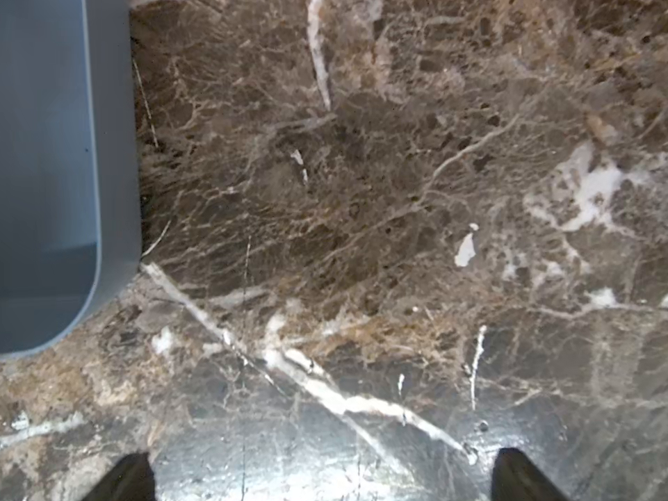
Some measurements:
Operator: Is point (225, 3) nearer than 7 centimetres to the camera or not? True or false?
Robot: false
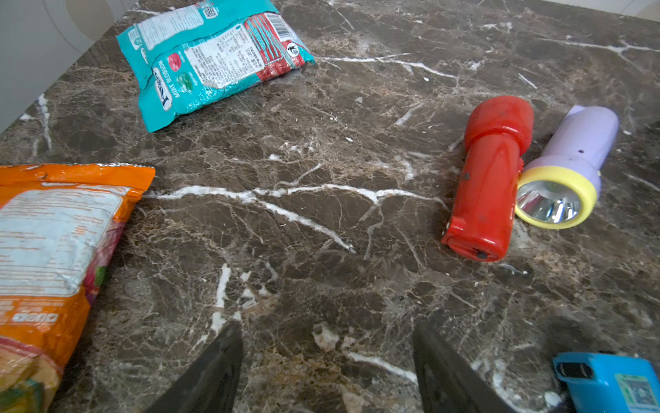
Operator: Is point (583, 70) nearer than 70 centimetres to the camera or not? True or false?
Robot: true
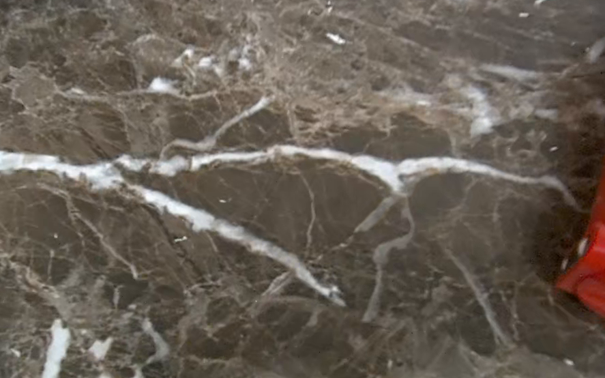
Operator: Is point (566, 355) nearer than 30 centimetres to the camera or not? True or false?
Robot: true
